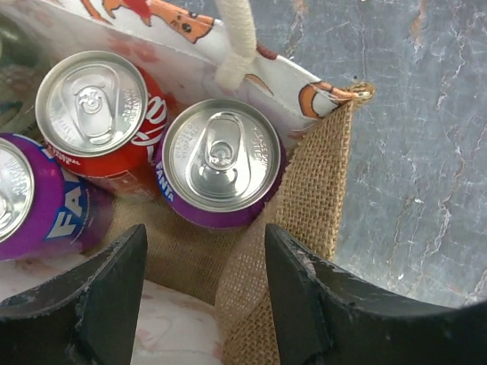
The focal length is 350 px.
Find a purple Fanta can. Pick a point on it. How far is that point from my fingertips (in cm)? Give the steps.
Where the fingertips would meet: at (204, 232), depth ≈ 14.9 cm
Purple Fanta can: at (219, 169), depth ≈ 15.7 cm
Forward = object depth − fingertip depth = 15.7 − 14.9 = 0.8 cm
Right of the fingertips ≈ 0.7 cm
Down from the fingertips ≈ -2.7 cm
Total distance = √(forward² + right² + down²) = √(0.8² + 0.7² + (-2.7)²) = 2.9 cm
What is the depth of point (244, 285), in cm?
15.4
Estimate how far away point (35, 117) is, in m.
0.186
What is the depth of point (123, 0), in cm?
14.3
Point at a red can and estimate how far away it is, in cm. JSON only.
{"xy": [101, 111], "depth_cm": 16.3}
